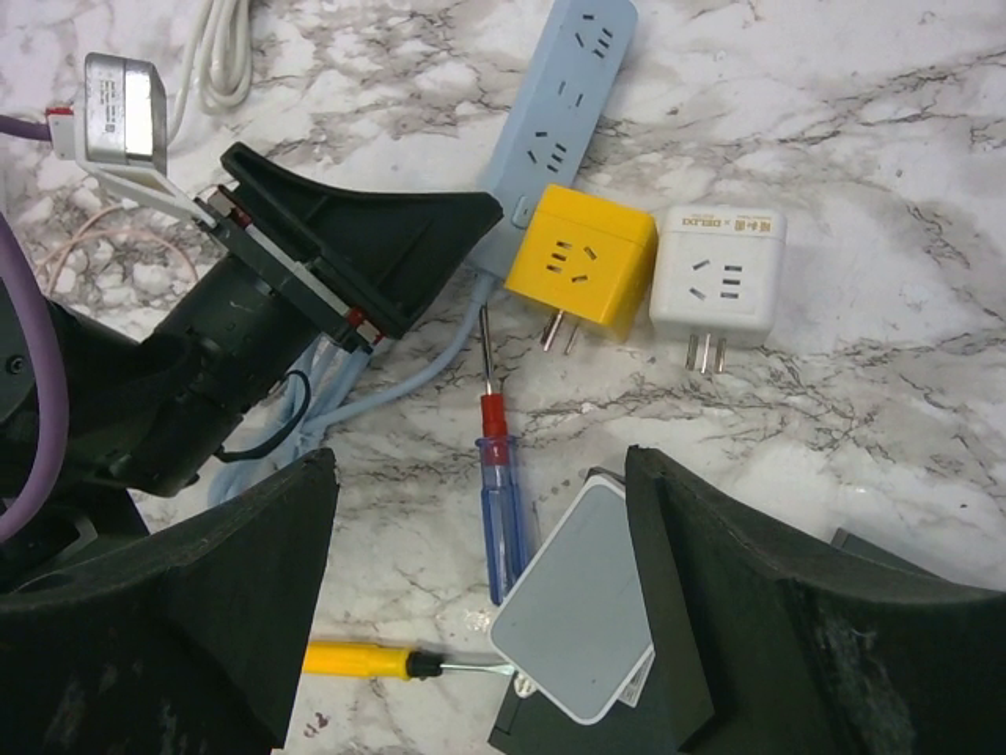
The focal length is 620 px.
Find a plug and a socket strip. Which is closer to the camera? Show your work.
Plug: at (717, 274), depth ~ 28.4 cm
Socket strip: at (585, 40), depth ~ 34.6 cm
Depths: 28.4 < 34.6
Answer: plug
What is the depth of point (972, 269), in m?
0.30
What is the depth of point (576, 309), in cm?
30.1
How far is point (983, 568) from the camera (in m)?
0.29
